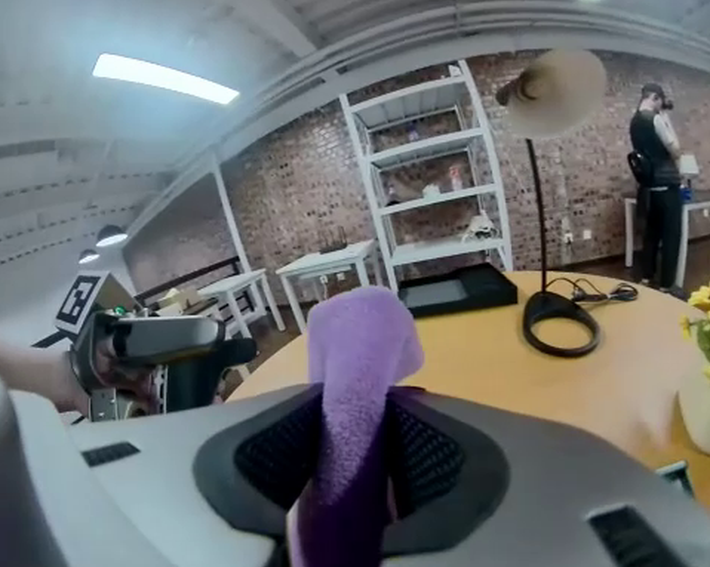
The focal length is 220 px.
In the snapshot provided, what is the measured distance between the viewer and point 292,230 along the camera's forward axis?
279.3cm

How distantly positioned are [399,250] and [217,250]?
2944mm

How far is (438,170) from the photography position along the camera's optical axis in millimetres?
1987

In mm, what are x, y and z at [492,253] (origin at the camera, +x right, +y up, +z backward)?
(1378, 286, -2020)

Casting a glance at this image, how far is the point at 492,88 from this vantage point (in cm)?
152.5

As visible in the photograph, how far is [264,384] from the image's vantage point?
450 millimetres

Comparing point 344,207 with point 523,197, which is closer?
point 523,197

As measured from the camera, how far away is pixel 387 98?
137.6cm

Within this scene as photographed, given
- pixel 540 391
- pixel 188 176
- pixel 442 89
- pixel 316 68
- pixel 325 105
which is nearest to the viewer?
pixel 540 391

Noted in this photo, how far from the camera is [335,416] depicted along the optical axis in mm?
87

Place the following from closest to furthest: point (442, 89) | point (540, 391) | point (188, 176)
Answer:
point (540, 391) < point (442, 89) < point (188, 176)

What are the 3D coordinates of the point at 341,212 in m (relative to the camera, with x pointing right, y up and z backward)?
(-0.154, 0.821, -2.497)

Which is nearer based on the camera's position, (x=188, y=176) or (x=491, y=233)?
(x=491, y=233)

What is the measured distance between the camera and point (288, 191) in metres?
2.626

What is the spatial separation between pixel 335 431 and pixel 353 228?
2.527 m

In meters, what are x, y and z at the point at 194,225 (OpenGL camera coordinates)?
(-2.752, 0.972, -3.281)

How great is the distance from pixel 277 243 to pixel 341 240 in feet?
3.129

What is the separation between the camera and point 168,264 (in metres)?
3.907

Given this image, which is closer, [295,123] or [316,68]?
[316,68]

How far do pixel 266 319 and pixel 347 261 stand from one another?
199.5cm

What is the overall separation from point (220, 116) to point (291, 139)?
998 mm

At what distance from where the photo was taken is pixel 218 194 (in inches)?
115.02

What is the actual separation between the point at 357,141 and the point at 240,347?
5.782ft
